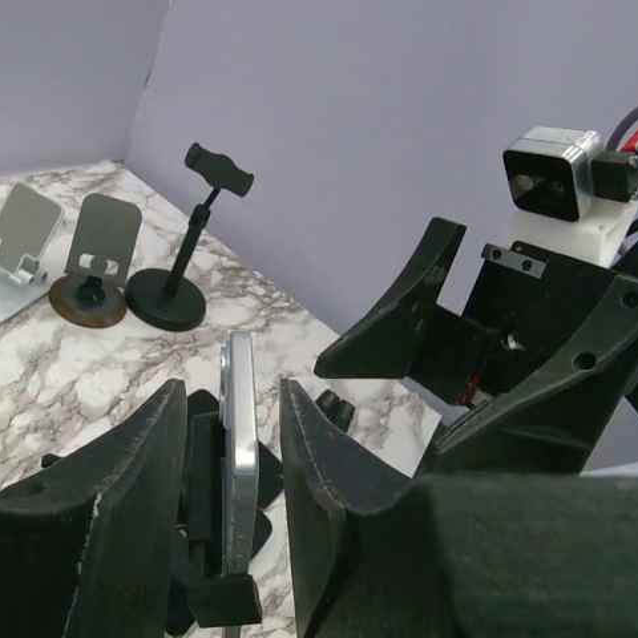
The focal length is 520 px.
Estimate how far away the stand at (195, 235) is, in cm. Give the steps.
Actual size ≈ 22.9 cm
Edges: (154, 326), (230, 158)
Size in pixels = √((230 - 154)² + (326 - 158)²) = 184 px
Depth = focal length · actual size / size in pixels = 520 · 22.9 / 184 = 64.7 cm
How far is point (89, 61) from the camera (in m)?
0.77
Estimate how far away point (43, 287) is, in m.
0.62
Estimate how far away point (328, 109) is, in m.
0.75
